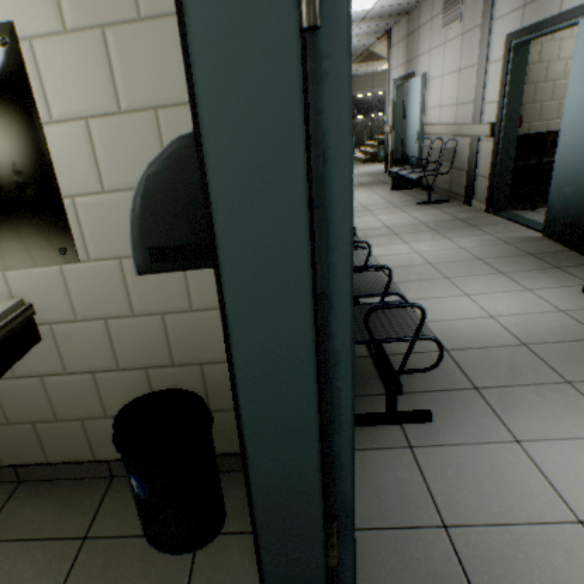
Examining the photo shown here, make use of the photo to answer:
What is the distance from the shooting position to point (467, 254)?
17.5 feet

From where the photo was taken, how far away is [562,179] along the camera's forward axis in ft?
17.2

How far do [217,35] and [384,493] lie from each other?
5.92 feet

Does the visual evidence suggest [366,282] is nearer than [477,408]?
No

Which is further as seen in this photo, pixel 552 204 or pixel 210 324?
pixel 552 204

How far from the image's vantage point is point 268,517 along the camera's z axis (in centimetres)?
124

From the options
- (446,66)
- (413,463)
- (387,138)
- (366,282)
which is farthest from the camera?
(387,138)

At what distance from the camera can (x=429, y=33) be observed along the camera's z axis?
956 centimetres

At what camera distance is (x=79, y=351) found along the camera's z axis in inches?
74.1

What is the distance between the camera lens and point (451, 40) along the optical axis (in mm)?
8535

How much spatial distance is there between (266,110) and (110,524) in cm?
180

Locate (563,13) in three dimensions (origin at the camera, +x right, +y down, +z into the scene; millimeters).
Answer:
(2699, -2762, 5403)

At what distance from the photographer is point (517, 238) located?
576 cm

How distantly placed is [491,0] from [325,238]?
7.42 m

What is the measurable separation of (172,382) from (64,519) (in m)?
0.81

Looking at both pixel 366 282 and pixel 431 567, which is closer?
pixel 431 567

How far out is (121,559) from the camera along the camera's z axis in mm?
1626

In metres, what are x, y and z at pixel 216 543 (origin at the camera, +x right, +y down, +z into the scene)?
(-0.31, 1.03, 1.69)

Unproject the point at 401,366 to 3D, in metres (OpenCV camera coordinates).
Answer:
(0.54, 0.39, 2.32)

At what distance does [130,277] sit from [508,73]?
21.1 ft

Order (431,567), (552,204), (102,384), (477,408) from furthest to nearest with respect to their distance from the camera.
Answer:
(552,204) > (477,408) > (102,384) > (431,567)

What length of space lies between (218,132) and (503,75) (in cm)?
688

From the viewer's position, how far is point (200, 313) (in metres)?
1.85
